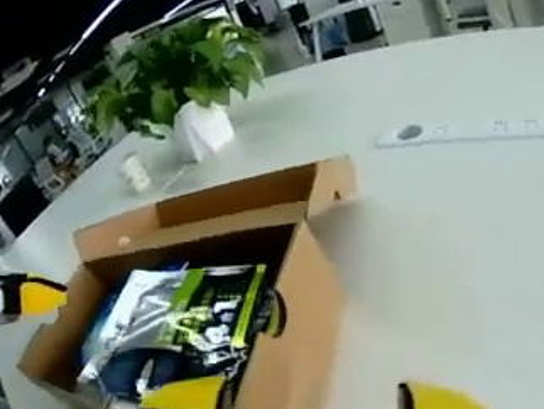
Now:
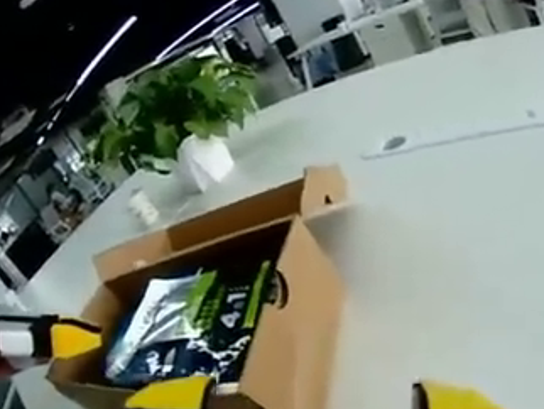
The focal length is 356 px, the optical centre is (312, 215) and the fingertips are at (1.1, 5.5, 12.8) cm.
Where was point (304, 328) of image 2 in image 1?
[301, 349]
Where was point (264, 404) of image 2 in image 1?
out of view
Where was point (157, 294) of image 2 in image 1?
[139, 289]
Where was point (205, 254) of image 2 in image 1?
[195, 246]
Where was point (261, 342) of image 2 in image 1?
[251, 378]
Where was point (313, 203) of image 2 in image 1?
[321, 201]
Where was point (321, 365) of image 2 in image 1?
[316, 390]
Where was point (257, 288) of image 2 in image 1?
[250, 298]
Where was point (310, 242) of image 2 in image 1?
[312, 246]
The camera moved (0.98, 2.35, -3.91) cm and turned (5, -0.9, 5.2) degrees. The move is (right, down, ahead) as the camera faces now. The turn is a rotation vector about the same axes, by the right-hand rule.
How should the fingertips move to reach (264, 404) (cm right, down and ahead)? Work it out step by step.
Same point in image 1: out of view, so can't triangulate
Estimated depth ~ 17.1 cm
Right of the camera ~ -2.6 cm
Down from the camera ~ 10.1 cm
From the fingertips = (right, down, depth) - fingertips = (-2.6, 10.1, 17.1) - (1.1, 5.5, 12.8) = (-3.7, 4.6, 4.3) cm
Between the fingers? no
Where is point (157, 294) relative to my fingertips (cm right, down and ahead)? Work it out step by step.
Same point in image 1: (139, 289)
Lens distortion: large, but it has little effect on this depth
Without the rotation = (139, 289) rotated by (-5, 0.9, -5.2) degrees = (151, 337)
Parallax in y = 337 - 294 = 43 px
Pixels from centre = 337 - 215 = 122 px
Depth = (focal length * move down - pixels from centre * move ahead) / parallax = (356 * 2.35 - 122 * (-3.91)) / 43 = (836.6 - (-477.02)) / 43 = 1313.62 / 43 = 30.5 cm
Right of the camera ~ -14.4 cm
Down from the camera ~ 7.4 cm
From the fingertips = (right, down, depth) - fingertips = (-14.4, 7.4, 30.5) - (1.1, 5.5, 12.8) = (-15.5, 1.9, 17.7) cm
Between the fingers? no
